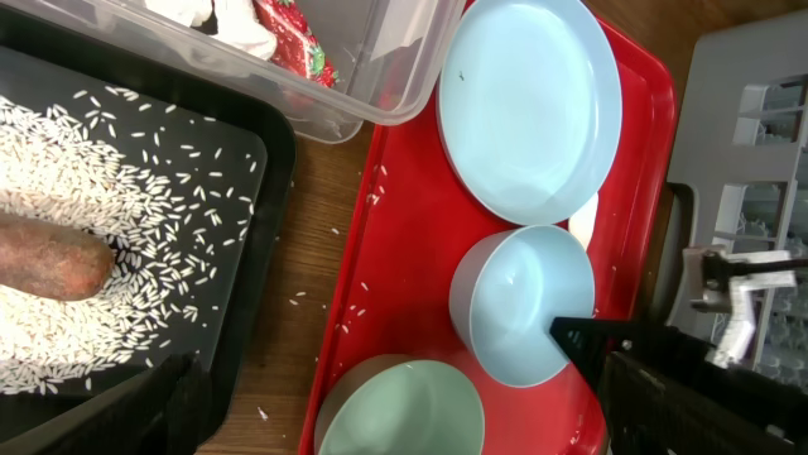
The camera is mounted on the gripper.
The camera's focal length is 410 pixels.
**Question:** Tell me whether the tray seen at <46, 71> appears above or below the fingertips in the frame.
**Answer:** above

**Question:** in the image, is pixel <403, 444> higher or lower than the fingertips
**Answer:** lower

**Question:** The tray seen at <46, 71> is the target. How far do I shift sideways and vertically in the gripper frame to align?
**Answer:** left by 0.175 metres; up by 0.054 metres

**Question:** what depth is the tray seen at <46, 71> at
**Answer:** roughly 0.199 metres

